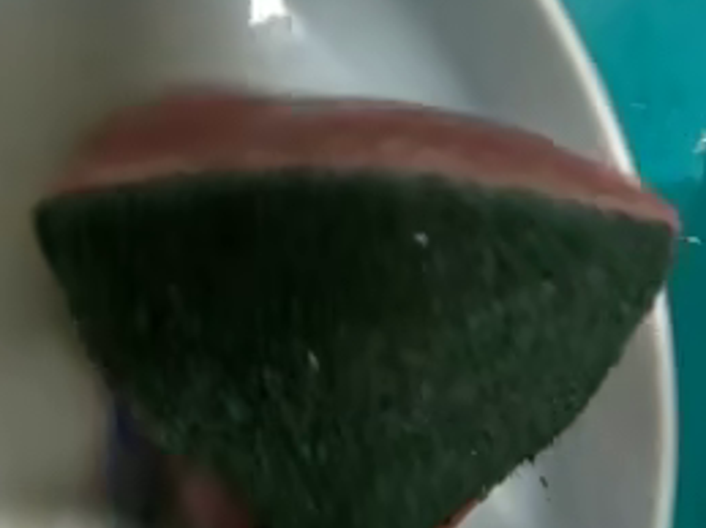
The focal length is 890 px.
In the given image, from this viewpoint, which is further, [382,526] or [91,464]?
[91,464]

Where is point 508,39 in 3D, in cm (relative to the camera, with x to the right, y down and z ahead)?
(1.6, -2.3, 9.2)

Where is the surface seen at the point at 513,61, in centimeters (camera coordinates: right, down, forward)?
(1.7, -2.1, 9.3)

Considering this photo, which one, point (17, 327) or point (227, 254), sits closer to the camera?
point (227, 254)

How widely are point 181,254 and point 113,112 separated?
1.05 inches

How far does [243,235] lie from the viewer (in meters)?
0.069

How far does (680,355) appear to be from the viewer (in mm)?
111

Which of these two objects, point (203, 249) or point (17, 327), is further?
point (17, 327)

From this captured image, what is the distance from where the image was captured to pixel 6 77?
0.087 metres

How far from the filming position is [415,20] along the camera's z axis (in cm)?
9.1

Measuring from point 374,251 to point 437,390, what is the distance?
12 millimetres

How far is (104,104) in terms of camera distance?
9.0 centimetres

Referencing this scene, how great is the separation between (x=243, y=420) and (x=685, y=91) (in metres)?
0.068

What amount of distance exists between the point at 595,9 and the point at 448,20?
0.020 metres

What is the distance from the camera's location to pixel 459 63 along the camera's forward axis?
0.304 feet

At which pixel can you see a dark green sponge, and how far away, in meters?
(350,347), 0.069 meters

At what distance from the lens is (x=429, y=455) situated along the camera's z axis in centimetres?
7.2

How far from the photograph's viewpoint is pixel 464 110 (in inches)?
3.71
